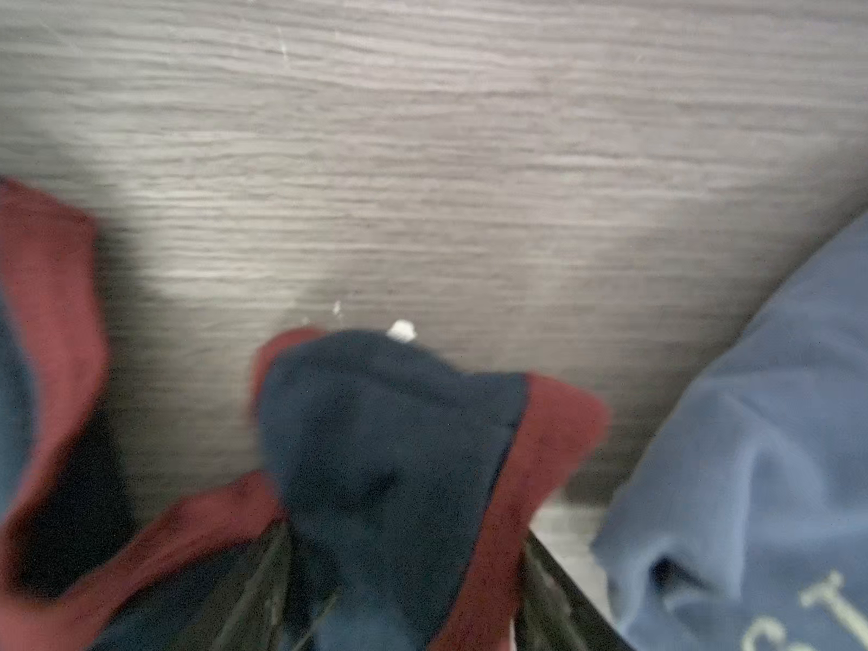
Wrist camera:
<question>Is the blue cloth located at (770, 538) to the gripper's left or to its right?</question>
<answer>Right</answer>
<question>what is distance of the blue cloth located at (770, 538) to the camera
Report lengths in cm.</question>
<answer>Approx. 7.7 cm</answer>
